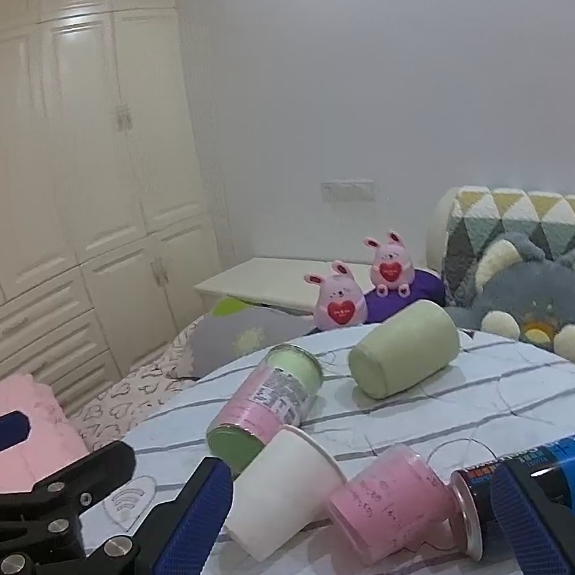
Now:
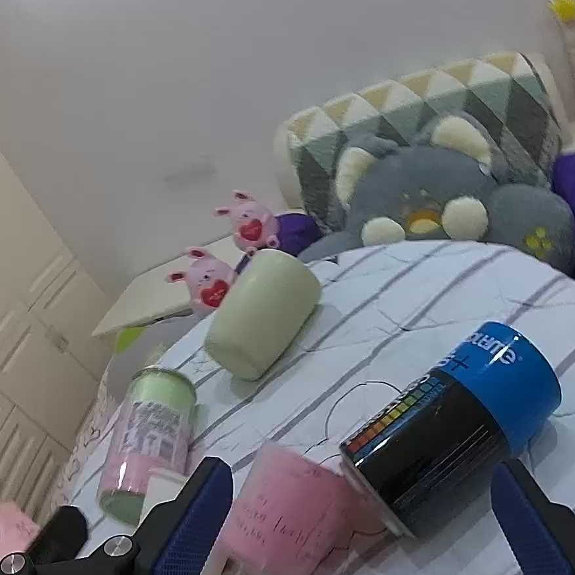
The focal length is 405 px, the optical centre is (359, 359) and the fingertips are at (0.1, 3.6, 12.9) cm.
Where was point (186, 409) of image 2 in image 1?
[312, 394]
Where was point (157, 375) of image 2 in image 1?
[299, 354]
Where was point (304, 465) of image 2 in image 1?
[427, 473]
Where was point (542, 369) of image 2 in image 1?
out of view
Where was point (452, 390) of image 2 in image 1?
[551, 463]
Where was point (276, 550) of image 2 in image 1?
[376, 526]
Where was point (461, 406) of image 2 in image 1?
[554, 477]
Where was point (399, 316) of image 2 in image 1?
[512, 401]
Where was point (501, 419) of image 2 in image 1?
[573, 498]
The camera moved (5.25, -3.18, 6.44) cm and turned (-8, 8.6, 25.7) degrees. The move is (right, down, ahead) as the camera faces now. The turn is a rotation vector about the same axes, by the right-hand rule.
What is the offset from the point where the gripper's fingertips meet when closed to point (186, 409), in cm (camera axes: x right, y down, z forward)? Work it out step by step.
In image 1: (312, 394)
Lens distortion: too large to triangulate
Estimated depth ≈ 32.6 cm
Right of the camera ≈ -15.0 cm
Down from the camera ≈ 4.3 cm
From the fingertips = (right, down, depth) − fingertips = (-15.0, 4.3, 32.6) − (0.1, 3.6, 12.9) = (-15.1, 0.7, 19.7) cm
Between the fingers? no
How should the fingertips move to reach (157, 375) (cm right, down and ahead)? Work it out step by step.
In image 1: (299, 354)
Lens distortion: too large to triangulate
Estimated depth ≈ 32.3 cm
Right of the camera ≈ -17.7 cm
Down from the camera ≈ 1.4 cm
From the fingertips = (right, down, depth) − fingertips = (-17.7, 1.4, 32.3) − (0.1, 3.6, 12.9) = (-17.8, -2.2, 19.4) cm
Between the fingers? no
